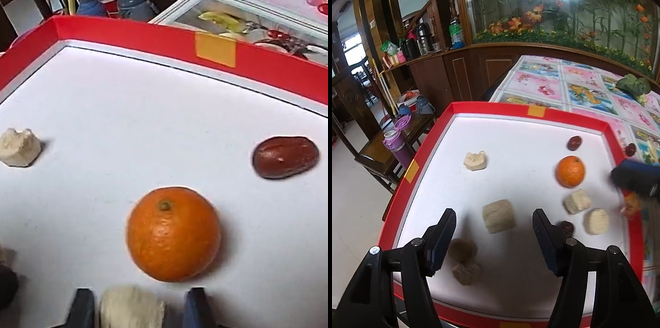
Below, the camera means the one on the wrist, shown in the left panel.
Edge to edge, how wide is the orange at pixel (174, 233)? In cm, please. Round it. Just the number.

3

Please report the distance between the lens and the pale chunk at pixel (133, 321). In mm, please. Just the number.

105

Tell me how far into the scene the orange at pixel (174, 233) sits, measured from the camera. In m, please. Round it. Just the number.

0.11

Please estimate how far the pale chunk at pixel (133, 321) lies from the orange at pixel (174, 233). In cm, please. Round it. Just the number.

3

